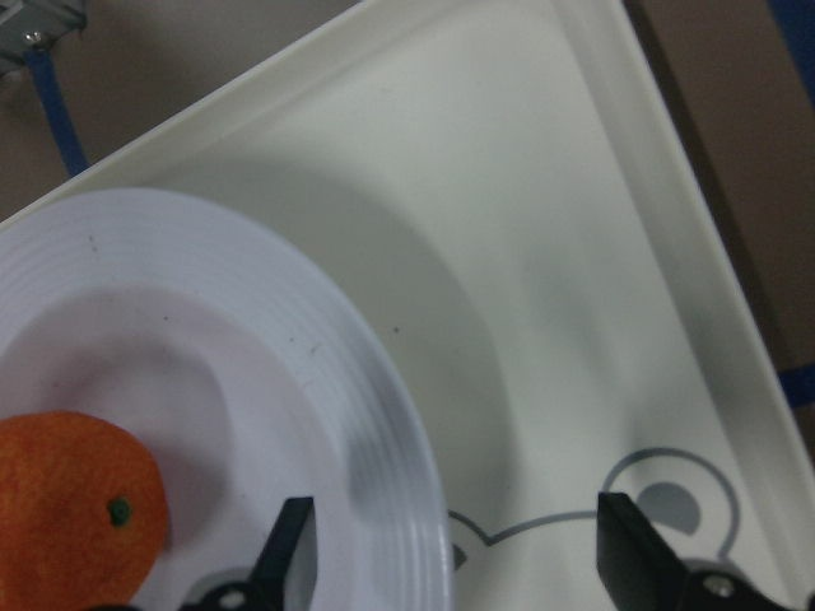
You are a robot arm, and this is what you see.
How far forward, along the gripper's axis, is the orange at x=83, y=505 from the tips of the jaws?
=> 0.016 meters
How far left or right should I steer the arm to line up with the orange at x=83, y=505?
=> Left: 0.110 meters
